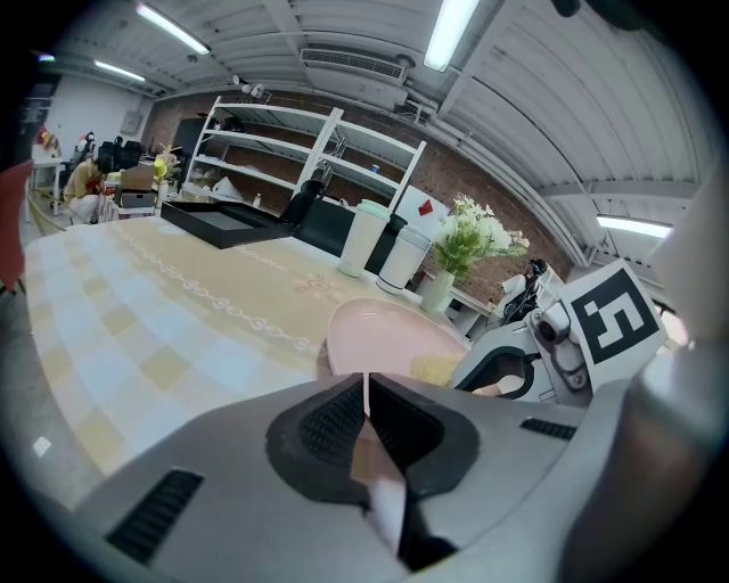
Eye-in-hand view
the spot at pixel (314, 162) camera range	1.53 meters.
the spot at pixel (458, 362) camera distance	0.16 meters.
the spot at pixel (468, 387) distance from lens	0.14 meters.
